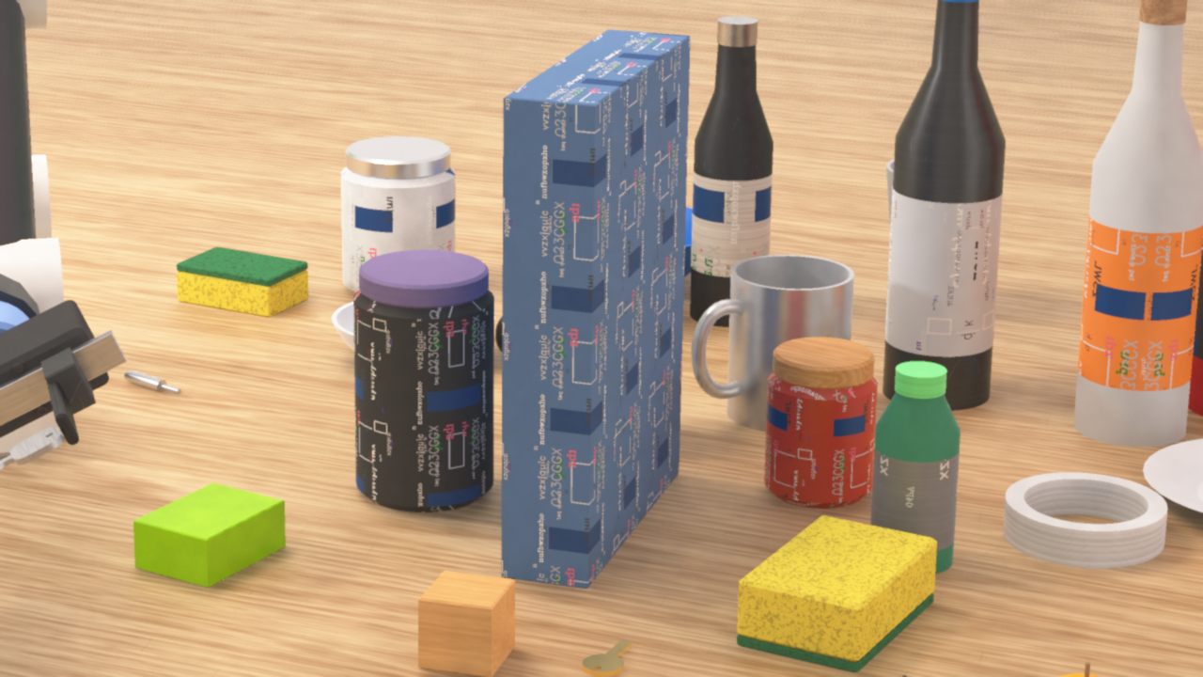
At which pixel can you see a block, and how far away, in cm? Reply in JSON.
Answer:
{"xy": [466, 623], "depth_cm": 148.0}

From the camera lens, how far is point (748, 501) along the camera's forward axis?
1742mm

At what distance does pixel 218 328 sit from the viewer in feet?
6.767

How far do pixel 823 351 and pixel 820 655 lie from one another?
0.917 ft

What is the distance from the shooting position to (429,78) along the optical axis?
2880 millimetres

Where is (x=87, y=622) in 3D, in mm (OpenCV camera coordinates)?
(-291, 161, 1548)

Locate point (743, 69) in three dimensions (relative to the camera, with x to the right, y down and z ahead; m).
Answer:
(0.106, -0.201, 2.038)

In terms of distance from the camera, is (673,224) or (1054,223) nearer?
(673,224)

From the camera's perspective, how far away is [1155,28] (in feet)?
5.856

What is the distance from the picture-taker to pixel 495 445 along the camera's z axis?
6.012 feet

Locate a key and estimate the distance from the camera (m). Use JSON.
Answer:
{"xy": [606, 661], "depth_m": 1.503}

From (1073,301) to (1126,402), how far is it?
331 mm

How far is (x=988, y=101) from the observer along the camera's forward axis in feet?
6.137

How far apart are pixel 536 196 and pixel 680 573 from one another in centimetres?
25.1

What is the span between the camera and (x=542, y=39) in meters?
3.074

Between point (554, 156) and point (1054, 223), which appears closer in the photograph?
point (554, 156)

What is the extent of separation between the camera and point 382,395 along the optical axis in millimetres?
1692

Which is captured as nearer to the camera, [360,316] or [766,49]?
[360,316]

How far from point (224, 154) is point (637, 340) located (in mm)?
999
